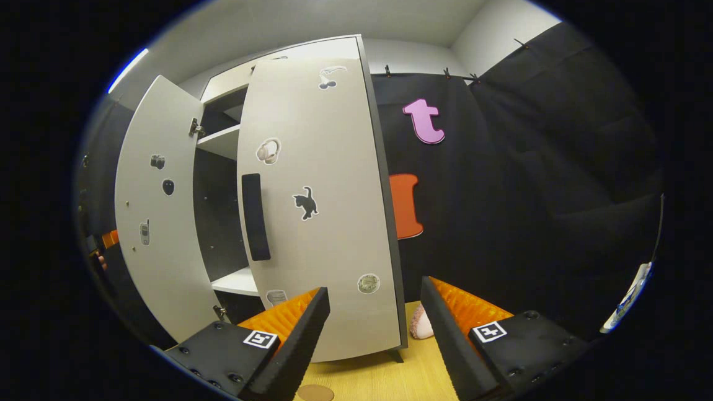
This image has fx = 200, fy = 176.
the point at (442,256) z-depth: 820 millimetres.
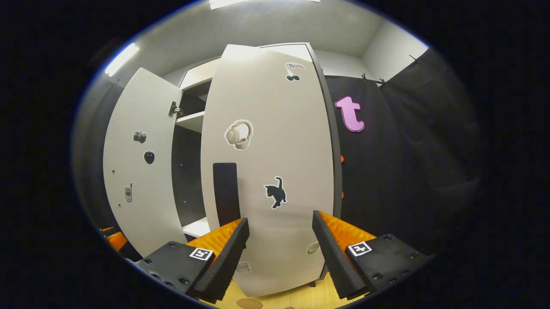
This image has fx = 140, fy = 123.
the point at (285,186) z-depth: 261 millimetres.
